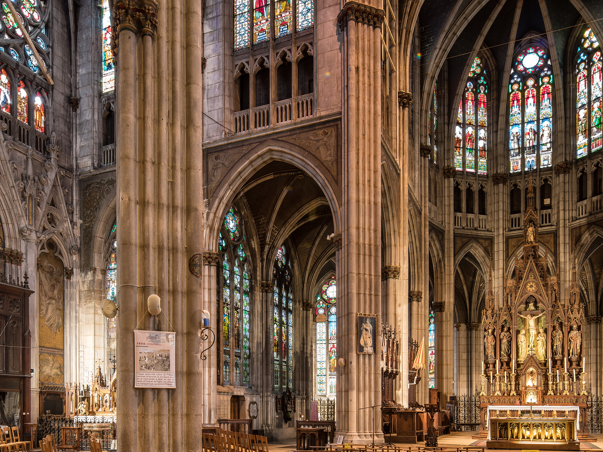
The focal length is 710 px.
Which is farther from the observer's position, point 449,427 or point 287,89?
point 449,427

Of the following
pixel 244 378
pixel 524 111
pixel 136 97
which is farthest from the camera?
pixel 524 111

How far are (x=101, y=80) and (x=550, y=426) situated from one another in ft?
63.7

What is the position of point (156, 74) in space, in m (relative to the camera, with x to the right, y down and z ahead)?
(-2.31, -2.41, 11.21)

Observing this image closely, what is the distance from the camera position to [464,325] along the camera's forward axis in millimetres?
38019

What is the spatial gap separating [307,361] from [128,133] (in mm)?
24318

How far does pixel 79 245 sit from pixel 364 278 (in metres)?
11.2

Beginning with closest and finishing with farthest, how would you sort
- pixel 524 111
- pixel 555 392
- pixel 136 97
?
pixel 136 97 < pixel 555 392 < pixel 524 111

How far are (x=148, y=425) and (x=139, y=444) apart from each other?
280mm

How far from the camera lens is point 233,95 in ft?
79.5

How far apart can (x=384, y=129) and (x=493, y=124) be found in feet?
44.0

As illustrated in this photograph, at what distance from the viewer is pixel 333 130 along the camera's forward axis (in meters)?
21.8

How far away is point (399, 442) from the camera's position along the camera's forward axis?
20.6 m

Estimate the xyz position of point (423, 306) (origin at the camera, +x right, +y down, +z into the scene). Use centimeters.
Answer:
(502, 331, 2934)

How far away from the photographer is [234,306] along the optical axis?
27517 millimetres

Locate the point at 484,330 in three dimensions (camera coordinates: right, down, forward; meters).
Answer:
(6.34, 3.61, 24.69)

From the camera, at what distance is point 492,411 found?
2295 centimetres

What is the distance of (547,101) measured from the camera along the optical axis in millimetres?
34769

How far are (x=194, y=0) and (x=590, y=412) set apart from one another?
2608 cm

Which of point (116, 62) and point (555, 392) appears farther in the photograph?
point (555, 392)

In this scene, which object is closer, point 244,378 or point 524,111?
point 244,378

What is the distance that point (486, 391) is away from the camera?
3408cm

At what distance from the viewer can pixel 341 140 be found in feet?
70.8
